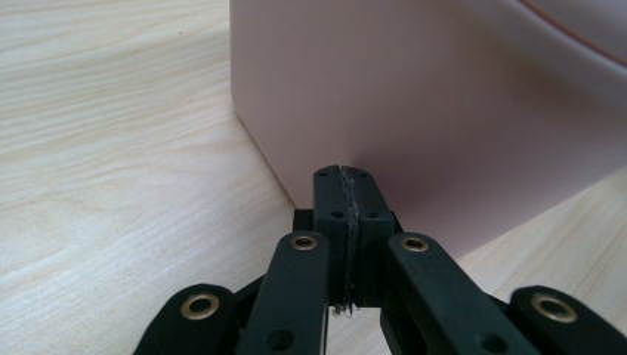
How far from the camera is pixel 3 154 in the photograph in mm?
151

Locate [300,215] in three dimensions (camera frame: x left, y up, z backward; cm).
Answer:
(0.4, -1.1, -9.5)

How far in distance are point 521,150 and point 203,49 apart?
21.5 cm

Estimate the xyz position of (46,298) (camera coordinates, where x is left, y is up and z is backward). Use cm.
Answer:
(10.3, -4.7, -12.3)

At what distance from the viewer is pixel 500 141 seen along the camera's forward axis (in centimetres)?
6.5

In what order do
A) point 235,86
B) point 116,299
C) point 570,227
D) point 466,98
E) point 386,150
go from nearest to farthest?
point 466,98
point 386,150
point 116,299
point 235,86
point 570,227

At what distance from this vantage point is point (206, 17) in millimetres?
245

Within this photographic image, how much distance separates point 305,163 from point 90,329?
0.104 metres

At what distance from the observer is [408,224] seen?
95 millimetres

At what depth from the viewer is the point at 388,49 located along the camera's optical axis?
73 millimetres

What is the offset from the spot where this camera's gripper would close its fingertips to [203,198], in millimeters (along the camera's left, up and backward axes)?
(65, -3, -47)

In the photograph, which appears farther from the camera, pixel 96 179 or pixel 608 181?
pixel 608 181

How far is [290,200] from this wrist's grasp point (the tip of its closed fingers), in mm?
61

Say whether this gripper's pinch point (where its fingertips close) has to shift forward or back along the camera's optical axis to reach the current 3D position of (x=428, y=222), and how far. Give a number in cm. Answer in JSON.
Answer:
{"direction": "back", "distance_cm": 2.3}

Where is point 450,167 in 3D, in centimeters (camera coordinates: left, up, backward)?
(-3.2, 0.2, -7.6)

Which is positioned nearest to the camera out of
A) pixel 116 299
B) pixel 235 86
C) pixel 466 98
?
pixel 466 98

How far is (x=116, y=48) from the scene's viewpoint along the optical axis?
0.206 metres

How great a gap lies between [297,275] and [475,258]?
14.6cm

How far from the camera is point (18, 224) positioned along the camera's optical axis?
0.445ft

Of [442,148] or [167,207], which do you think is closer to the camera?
[442,148]

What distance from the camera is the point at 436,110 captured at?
2.78 inches

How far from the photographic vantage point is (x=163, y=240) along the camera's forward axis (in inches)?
5.70

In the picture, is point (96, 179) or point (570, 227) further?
point (570, 227)

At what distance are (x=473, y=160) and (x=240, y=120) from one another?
0.149m

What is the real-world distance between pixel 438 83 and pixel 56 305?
15.3cm

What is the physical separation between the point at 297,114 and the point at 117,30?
0.176 m

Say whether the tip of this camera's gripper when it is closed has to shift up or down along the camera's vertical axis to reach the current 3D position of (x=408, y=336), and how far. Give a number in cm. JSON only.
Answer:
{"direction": "down", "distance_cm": 2.7}
